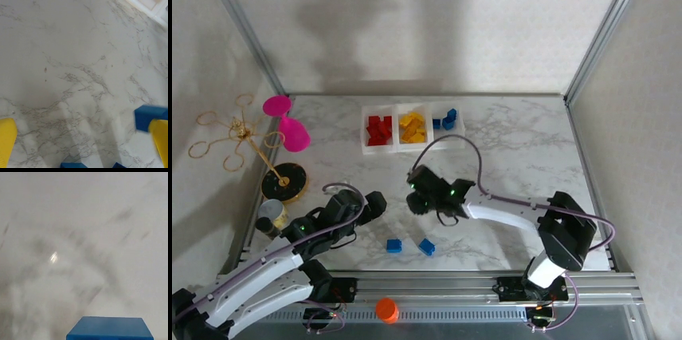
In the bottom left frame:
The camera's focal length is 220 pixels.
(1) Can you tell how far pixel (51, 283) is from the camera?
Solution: Roughly 20.4 centimeters.
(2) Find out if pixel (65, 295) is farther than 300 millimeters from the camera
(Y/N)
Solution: N.
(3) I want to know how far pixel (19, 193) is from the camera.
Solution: It's 23.5 centimeters away.
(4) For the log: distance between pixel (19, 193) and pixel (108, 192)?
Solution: roughly 9.0 centimeters
